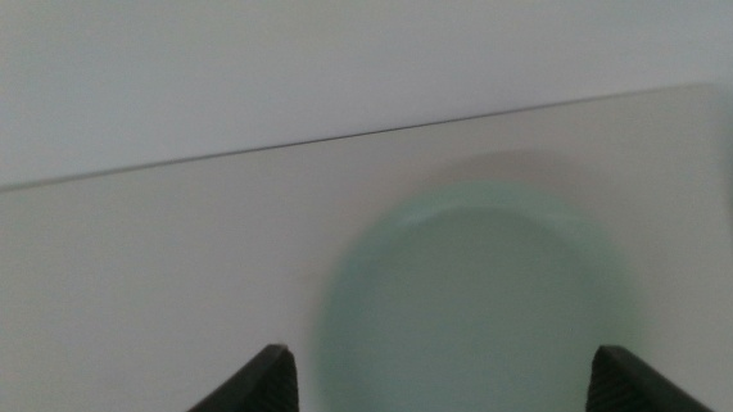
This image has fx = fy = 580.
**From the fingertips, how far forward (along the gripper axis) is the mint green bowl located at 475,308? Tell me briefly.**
The mint green bowl located at 475,308: 0.220 meters.

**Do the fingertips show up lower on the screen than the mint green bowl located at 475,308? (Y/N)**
Y.

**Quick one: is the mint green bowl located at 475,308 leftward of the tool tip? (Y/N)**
N

